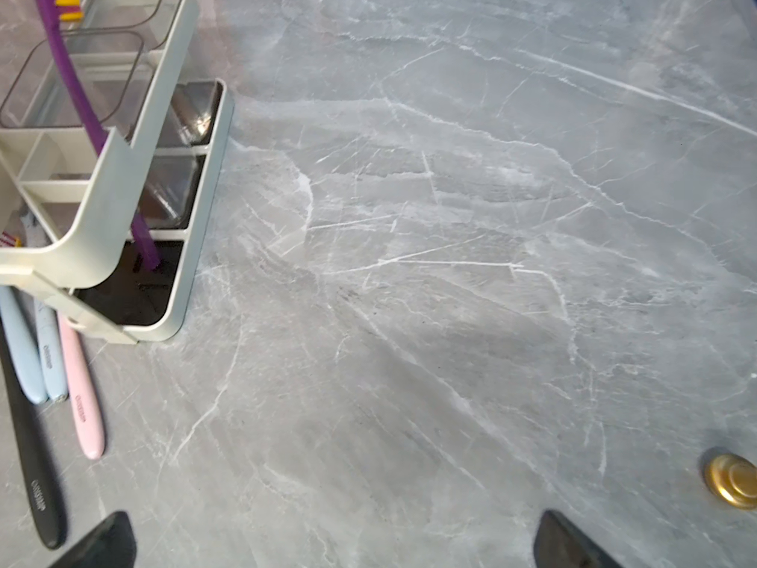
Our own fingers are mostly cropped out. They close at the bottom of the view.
Input: Left or right of the claw is the brass pawn near column 750, row 480?
Output: right
